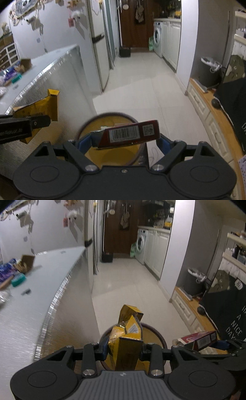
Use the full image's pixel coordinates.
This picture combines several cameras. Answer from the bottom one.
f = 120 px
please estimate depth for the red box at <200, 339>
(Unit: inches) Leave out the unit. 6.5
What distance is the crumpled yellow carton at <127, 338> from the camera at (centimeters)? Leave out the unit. 10.2
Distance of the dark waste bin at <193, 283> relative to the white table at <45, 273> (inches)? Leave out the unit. 51.8
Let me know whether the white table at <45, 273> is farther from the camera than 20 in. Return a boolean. False
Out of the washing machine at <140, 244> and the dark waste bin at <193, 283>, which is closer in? dark waste bin
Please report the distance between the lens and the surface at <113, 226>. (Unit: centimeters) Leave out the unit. 234.9
